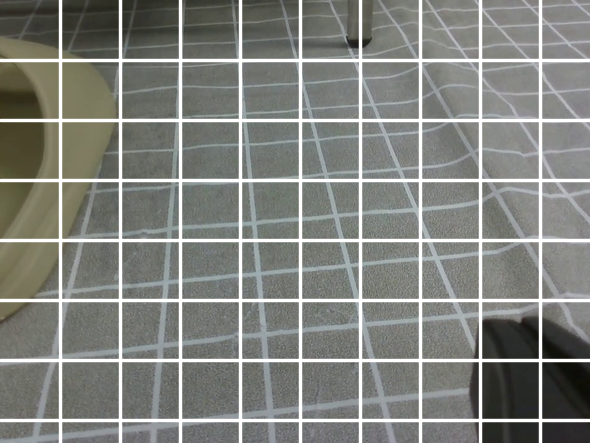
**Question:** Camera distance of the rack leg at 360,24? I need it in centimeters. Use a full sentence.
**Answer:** The z-distance from the camera to the rack leg at 360,24 is 48.5 cm.

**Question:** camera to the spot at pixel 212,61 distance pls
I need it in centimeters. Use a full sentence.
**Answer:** In this image, the depth of the spot at pixel 212,61 is roughly 47.4 cm.

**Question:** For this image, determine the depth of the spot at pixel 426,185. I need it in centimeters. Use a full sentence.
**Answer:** Measured from the camera, the spot at pixel 426,185 is 35.3 cm away.

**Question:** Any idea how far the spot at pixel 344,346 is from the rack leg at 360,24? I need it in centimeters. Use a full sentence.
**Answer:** As the crow flies, the spot at pixel 344,346 to the rack leg at 360,24 is 31.8 cm.

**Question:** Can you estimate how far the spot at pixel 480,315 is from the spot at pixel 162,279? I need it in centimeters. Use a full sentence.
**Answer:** The real-world distance between the spot at pixel 162,279 and the spot at pixel 480,315 is approximately 16.5 cm.

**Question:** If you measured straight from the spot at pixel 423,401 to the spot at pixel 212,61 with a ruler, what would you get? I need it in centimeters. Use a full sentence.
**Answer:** The straight-line distance between the spot at pixel 423,401 and the spot at pixel 212,61 is 33.8 cm.

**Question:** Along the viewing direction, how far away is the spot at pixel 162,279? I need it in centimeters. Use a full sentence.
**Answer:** From where the picture was taken, the spot at pixel 162,279 is about 29.8 cm away.

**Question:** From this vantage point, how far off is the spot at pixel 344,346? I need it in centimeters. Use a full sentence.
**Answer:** The distance between the camera and the spot at pixel 344,346 comes out to 26.7 cm.

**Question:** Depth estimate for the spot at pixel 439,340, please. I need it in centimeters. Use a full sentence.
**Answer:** The spot at pixel 439,340 lies at roughly 26.9 cm from the camera.

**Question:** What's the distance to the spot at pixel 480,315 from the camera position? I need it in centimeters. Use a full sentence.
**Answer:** The estimated depth of the spot at pixel 480,315 from the camera is 28.0 cm.

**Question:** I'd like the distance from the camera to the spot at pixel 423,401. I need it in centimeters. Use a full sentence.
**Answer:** Seen from the camera, the spot at pixel 423,401 lies at a depth of 24.6 cm.

